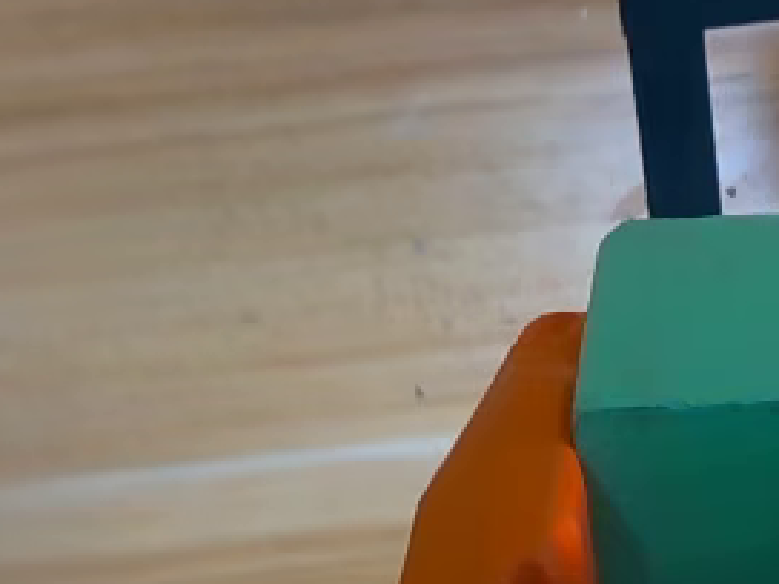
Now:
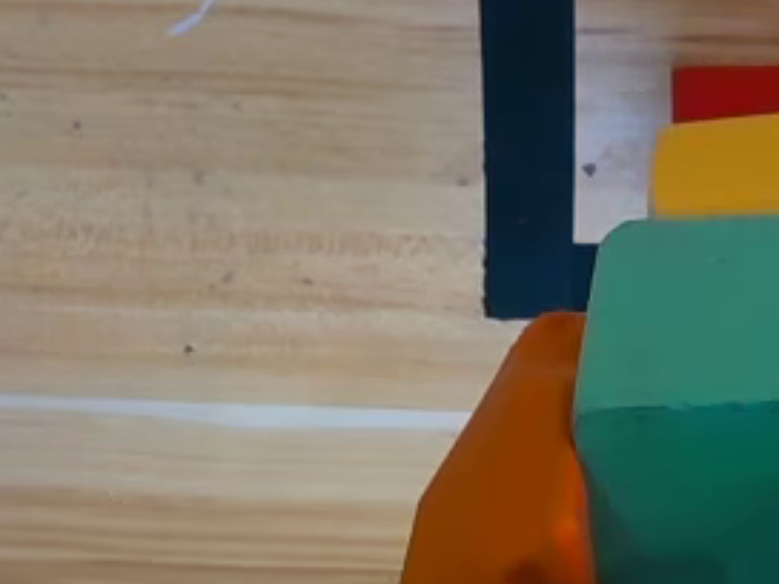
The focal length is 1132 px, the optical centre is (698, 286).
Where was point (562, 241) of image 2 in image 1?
hidden
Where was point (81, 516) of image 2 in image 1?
[337, 552]
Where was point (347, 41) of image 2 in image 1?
[530, 118]
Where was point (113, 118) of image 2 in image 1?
[348, 210]
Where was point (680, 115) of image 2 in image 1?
out of view
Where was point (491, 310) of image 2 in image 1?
hidden
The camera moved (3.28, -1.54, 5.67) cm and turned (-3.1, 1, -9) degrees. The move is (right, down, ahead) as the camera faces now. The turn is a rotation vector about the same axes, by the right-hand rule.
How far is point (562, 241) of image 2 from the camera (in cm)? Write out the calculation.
Same point in image 1: hidden, so can't triangulate
Depth by eye ~ 25.8 cm
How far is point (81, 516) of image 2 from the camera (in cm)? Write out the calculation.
Same point in image 1: (337, 552)
Lens distortion: small
Corrected for the turn = (337, 552) rotated by (3.1, -1, 9) degrees = (286, 429)
Disparity in x = 286 - 81 = 205 px
Pixels from centre = 286 - 698 = -412 px
Depth = (focal length * move right - pixels from centre * move ahead) / disparity = (1132 * 3.28 - (-412) * 5.67) / 205 = (3712.96 - (-2336.04)) / 205 = 6049 / 205 = 29.5 cm
